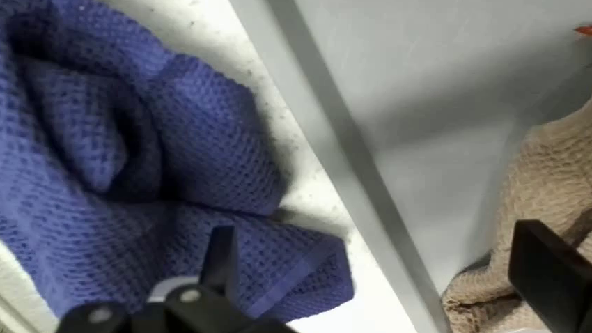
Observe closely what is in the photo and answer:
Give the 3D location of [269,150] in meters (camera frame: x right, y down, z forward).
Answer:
(-0.012, -0.008, 0.237)

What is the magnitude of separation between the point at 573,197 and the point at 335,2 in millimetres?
131

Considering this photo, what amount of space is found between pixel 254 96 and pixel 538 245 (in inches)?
5.00

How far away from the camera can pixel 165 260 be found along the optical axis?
22.0 cm

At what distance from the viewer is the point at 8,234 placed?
22.4 centimetres

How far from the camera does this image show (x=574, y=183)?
21.9 centimetres

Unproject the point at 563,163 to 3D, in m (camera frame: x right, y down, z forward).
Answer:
(0.112, -0.001, 0.217)

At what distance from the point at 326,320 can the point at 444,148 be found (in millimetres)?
131

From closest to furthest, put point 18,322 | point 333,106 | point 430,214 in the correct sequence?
point 333,106, point 430,214, point 18,322

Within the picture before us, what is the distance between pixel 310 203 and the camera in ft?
0.841

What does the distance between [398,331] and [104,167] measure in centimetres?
22.7

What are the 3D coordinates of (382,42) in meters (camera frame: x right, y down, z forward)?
(0.035, -0.051, 0.212)

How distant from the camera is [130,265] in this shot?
0.191 metres

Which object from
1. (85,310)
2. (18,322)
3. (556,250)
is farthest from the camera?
(18,322)

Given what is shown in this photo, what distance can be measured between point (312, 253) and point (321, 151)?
0.176 feet

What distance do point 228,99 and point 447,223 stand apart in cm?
14.3

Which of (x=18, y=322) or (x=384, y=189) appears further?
(x=18, y=322)

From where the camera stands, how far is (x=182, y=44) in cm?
20.7

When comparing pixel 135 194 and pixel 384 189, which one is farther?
pixel 384 189

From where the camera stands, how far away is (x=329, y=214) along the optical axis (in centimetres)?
26.1

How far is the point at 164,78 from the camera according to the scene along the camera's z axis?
187 mm

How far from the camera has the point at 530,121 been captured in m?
0.240

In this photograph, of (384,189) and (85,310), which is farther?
(384,189)
